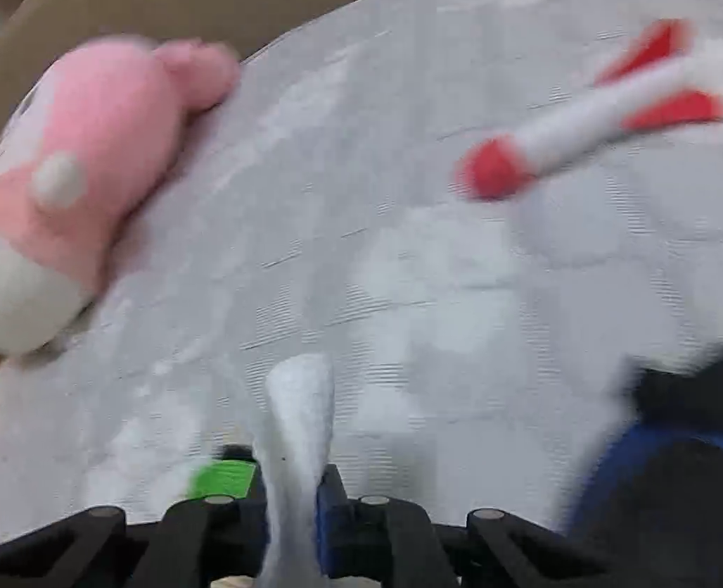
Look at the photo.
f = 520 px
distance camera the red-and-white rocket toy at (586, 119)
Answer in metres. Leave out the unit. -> 0.272
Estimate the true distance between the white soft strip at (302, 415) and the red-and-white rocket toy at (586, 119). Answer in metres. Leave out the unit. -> 0.241
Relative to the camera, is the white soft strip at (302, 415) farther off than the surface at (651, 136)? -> No
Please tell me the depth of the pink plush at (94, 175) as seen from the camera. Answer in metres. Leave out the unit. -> 0.484
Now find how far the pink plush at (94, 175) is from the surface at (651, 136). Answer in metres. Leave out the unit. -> 0.494
